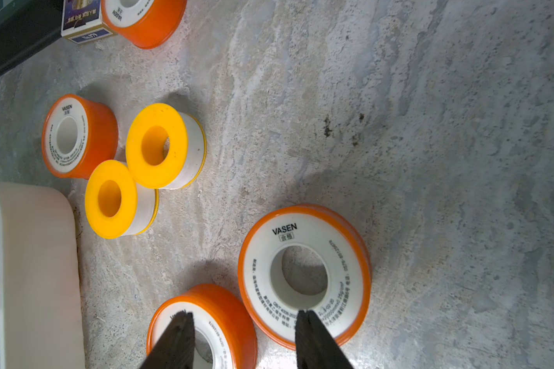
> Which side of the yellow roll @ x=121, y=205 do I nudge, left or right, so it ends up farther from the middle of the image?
Right.
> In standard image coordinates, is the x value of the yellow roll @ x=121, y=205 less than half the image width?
Yes.
